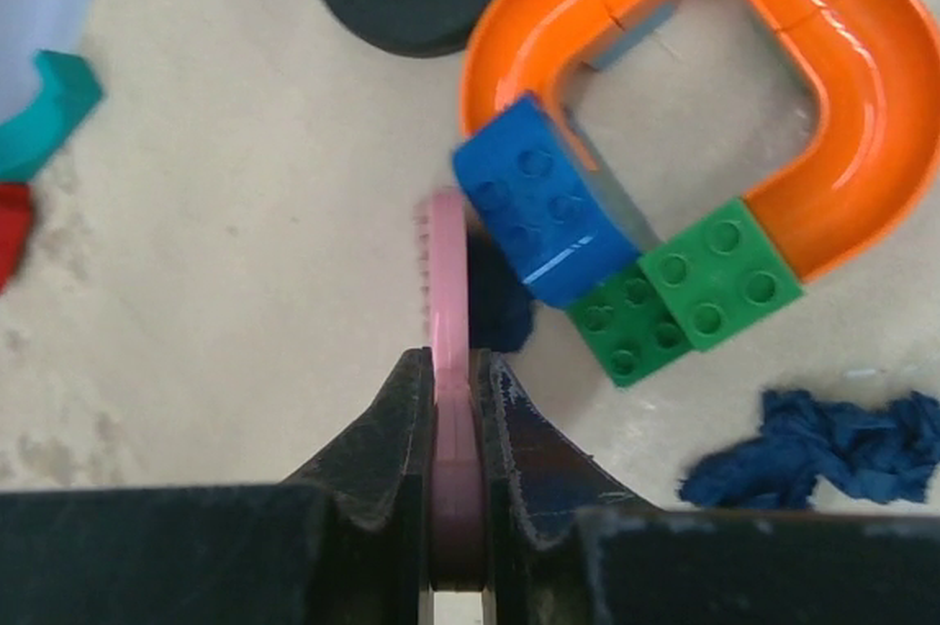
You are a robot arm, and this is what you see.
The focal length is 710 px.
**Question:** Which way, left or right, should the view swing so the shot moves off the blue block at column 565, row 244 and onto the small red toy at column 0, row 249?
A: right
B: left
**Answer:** B

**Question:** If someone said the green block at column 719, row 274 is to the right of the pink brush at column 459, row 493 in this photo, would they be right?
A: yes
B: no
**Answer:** A

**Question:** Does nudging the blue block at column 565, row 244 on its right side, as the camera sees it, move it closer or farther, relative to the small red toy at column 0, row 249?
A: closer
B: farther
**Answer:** A

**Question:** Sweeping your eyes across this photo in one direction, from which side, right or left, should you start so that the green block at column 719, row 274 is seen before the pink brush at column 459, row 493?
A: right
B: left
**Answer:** A

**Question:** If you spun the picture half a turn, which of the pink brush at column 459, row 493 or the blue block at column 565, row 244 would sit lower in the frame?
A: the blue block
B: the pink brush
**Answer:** A

